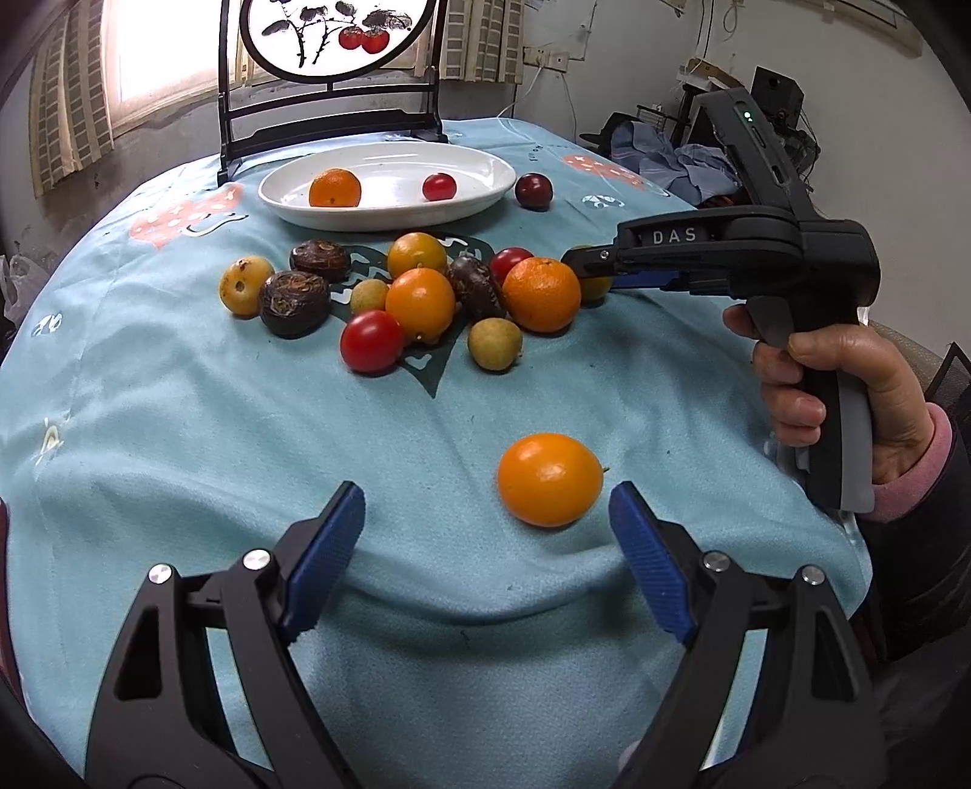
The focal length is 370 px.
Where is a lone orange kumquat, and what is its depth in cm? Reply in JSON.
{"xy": [548, 478], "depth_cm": 12.1}
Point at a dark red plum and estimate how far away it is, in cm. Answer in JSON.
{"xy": [534, 191], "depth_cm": 33.5}
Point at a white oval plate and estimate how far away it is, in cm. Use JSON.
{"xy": [474, 200], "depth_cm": 26.2}
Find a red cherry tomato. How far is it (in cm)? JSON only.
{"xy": [439, 186], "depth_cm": 29.7}
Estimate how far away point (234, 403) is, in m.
0.152
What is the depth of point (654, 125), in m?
1.149
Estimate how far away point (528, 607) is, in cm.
10.7
